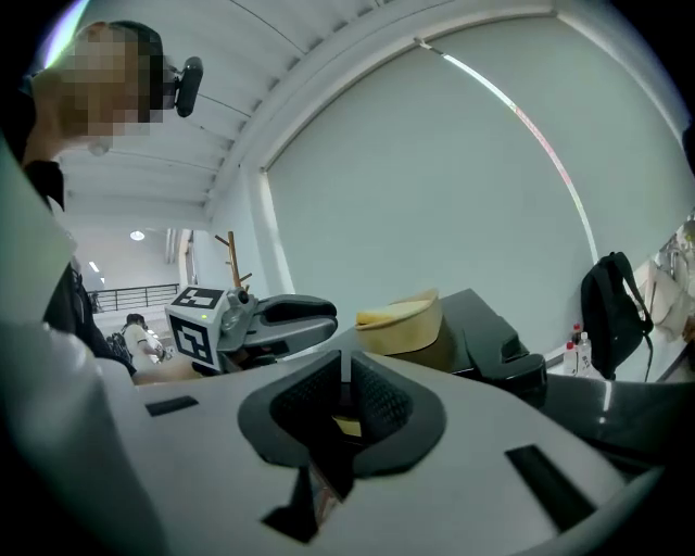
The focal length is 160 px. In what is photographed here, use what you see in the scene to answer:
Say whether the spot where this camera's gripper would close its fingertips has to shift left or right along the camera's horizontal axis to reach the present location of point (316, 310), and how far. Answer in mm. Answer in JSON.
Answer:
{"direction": "left", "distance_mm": 34}

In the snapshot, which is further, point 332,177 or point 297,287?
point 297,287

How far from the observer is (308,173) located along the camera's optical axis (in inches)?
41.05

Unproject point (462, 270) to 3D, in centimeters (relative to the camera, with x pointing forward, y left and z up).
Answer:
(65.3, -50.8, 1.3)

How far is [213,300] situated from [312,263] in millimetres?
938

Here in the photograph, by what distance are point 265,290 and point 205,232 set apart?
1.885m

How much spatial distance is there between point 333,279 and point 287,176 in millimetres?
929

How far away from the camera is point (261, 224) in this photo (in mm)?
1145

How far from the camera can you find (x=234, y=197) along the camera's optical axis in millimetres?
1310

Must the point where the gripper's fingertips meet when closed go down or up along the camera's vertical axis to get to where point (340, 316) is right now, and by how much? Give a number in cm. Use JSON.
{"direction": "down", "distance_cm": 21.3}

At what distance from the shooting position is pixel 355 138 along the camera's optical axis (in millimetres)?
837

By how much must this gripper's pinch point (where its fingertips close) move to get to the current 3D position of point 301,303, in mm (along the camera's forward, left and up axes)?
(96, 54, 15)

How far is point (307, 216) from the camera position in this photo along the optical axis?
3.522ft

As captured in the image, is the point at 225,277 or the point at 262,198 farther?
the point at 225,277

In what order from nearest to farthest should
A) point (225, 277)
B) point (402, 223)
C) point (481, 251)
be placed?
point (481, 251)
point (402, 223)
point (225, 277)

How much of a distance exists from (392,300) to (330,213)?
62.9cm

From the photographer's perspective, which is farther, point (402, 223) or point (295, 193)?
point (295, 193)

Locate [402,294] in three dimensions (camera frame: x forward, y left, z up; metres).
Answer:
(0.797, -0.267, -0.106)

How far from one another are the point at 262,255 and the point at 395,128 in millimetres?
1155

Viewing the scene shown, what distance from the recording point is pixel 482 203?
573 millimetres

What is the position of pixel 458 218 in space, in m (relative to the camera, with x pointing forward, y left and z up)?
(0.636, -0.491, 0.247)

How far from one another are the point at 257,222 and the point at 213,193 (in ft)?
3.430

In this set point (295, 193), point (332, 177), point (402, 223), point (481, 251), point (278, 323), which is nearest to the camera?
point (278, 323)

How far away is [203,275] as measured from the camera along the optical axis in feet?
6.819

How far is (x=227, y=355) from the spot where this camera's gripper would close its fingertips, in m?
0.120

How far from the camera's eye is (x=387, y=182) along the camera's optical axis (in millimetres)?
780

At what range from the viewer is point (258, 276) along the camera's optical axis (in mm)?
1075
